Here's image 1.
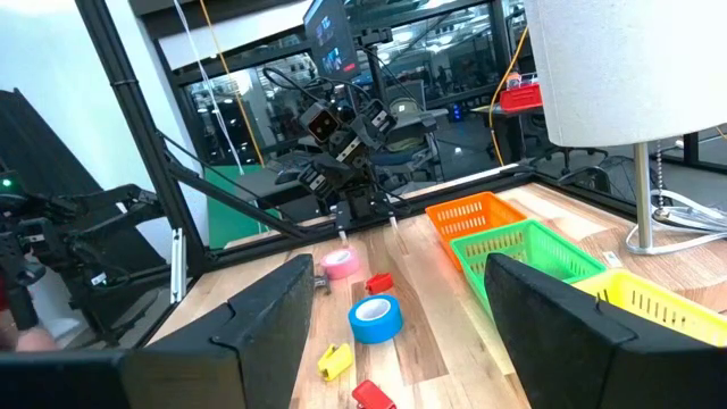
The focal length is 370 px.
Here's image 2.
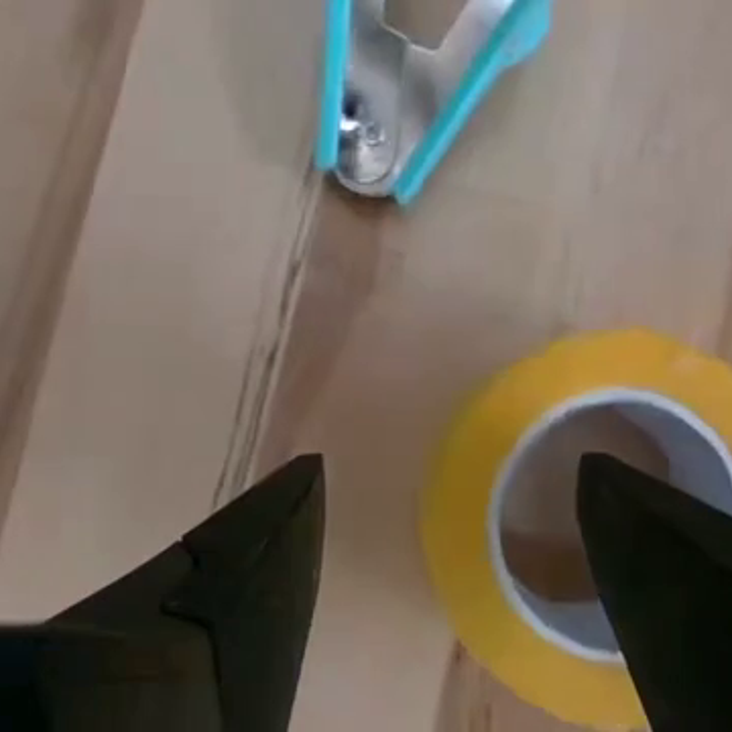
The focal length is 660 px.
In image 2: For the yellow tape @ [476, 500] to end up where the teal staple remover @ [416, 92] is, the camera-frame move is 0.009 m left, 0.075 m up and 0.028 m forward.
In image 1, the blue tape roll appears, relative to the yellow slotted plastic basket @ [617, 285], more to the left.
